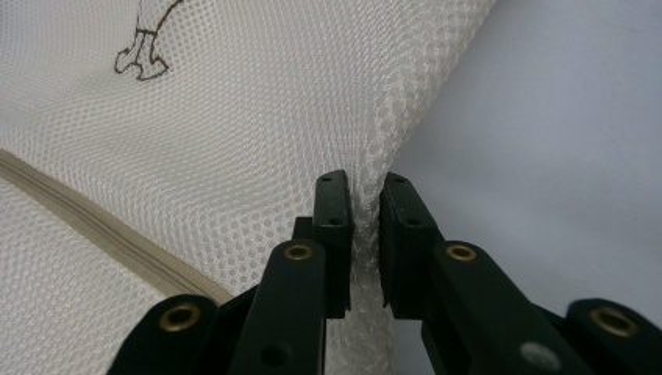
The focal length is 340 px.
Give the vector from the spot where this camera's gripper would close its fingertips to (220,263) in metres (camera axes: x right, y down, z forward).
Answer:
(-0.052, 0.024, 0.022)

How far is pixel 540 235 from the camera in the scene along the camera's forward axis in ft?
0.393

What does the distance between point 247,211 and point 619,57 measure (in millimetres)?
171

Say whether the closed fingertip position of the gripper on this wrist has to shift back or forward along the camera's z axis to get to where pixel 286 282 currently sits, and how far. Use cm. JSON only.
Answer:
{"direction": "back", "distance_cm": 5.0}

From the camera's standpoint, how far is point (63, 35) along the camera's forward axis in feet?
0.826

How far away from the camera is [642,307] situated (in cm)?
10.5

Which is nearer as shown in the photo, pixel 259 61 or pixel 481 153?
pixel 481 153

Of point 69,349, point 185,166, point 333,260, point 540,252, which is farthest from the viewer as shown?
point 185,166

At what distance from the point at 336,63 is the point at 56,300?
17.6 cm

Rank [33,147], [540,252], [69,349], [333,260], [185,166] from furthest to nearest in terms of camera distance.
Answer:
1. [33,147]
2. [185,166]
3. [69,349]
4. [540,252]
5. [333,260]

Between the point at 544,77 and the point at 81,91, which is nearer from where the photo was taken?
the point at 544,77

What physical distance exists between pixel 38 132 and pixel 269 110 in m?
0.156

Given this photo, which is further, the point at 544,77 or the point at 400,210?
the point at 544,77

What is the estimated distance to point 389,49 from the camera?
0.151m

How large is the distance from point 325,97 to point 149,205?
0.331ft

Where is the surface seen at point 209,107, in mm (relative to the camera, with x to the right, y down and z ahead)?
(-68, -45, 191)

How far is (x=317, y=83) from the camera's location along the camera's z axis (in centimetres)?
17.0

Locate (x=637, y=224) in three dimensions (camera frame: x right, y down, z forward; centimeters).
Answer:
(10.5, 1.3, 11.5)

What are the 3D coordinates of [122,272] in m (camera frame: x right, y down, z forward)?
(-0.096, 0.040, 0.156)

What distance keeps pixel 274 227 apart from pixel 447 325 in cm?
8.4

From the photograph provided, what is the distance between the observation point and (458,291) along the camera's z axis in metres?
0.058

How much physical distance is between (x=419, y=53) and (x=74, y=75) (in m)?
0.247

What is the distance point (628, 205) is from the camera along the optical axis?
118 mm

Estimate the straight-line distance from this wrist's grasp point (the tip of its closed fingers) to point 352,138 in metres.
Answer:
0.044

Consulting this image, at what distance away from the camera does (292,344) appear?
48mm

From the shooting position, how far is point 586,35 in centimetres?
15.0

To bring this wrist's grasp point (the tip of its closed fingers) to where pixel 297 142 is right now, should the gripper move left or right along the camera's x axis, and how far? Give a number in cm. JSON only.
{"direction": "left", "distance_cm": 2.5}
